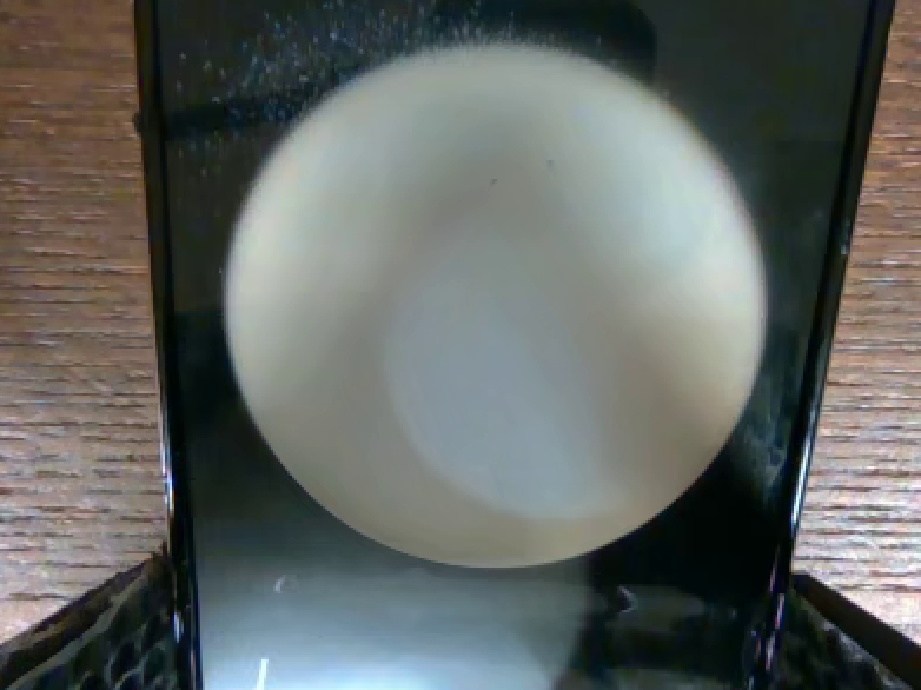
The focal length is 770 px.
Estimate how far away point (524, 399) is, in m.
0.09
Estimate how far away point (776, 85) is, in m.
0.08
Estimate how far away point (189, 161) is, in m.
0.08
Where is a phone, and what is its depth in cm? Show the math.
Pixel: (363, 648)
Edges: (158, 339), (830, 339)
Apparent span = 830 - 158 = 672 px
Actual span ≈ 7.7 cm
Depth = focal length * actual span / apparent span = 770 * 7.7 / 672 = 8.8 cm
